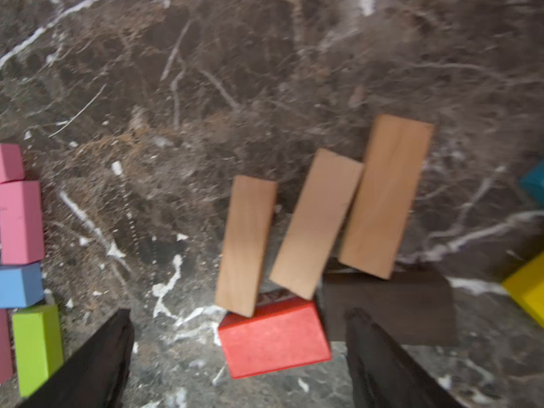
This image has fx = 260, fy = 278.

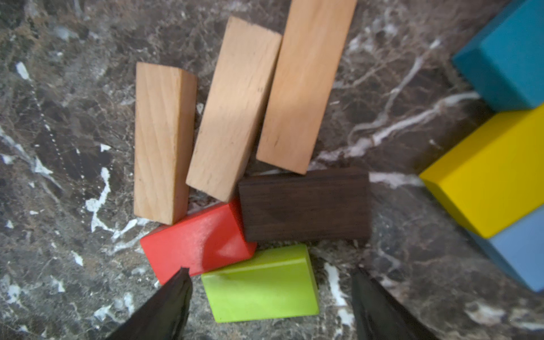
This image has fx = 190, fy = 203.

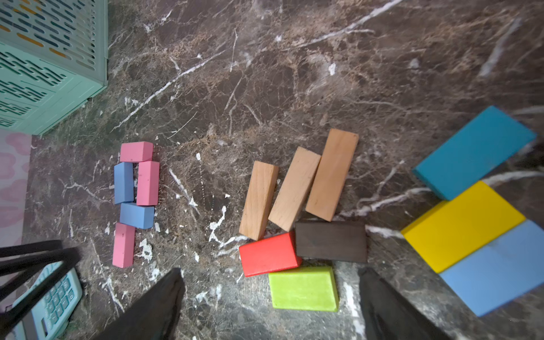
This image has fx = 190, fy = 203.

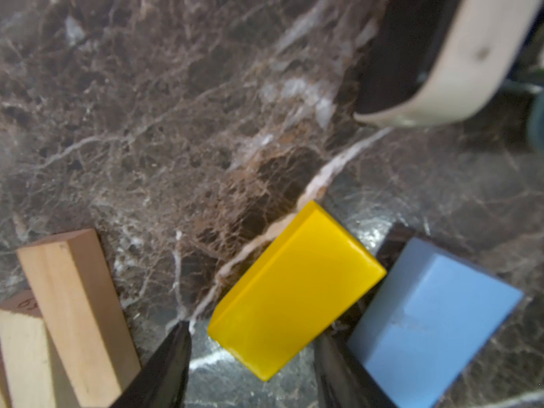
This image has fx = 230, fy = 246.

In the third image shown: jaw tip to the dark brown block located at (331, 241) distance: 88 mm
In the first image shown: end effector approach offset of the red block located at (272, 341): 31 mm
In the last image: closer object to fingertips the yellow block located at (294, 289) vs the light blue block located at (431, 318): the yellow block
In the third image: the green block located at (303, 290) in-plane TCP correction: right by 29 mm / down by 80 mm
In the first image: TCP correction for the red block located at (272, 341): right by 19 mm / down by 56 mm
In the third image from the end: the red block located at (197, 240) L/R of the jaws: left
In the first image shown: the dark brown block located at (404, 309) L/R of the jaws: right
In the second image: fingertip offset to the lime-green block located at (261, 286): left by 5 mm / down by 7 mm / forward by 1 mm
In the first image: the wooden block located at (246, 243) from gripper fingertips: 59 mm
